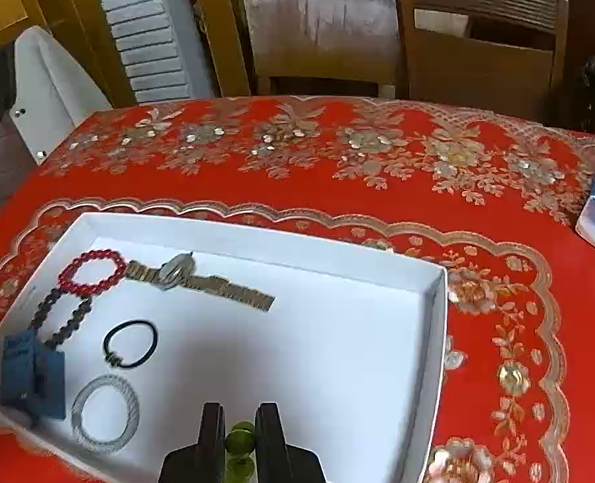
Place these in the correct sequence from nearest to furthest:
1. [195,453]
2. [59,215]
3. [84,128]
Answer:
1. [195,453]
2. [59,215]
3. [84,128]

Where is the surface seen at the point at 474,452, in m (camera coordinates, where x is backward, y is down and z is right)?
(-0.219, 0.128, 0.120)

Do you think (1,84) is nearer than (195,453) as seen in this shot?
No

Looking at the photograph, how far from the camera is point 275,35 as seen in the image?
876mm

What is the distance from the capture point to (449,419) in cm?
23.7

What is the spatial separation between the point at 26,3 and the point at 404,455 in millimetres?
1221

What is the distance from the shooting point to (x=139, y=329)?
294mm

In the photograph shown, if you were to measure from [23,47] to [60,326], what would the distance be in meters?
0.73

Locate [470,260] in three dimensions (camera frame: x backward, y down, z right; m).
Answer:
(-0.331, 0.011, 0.151)

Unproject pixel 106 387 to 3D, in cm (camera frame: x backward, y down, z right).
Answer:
(-25.9, 10.5, -13.9)

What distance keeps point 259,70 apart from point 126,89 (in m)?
0.42

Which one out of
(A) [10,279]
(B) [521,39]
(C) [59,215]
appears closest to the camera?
(A) [10,279]

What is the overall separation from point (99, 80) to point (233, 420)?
3.630 ft

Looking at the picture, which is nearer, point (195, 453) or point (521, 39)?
point (195, 453)

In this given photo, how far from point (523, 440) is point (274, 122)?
0.44 meters

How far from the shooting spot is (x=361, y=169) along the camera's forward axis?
1.393 ft

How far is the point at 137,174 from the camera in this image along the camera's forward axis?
0.46 meters

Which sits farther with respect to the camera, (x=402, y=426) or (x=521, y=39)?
(x=521, y=39)

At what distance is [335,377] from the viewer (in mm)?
262

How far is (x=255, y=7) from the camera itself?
33.10 inches

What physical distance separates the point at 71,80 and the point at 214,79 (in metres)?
0.55

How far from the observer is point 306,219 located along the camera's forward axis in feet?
1.23

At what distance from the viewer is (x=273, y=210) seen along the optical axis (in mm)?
387
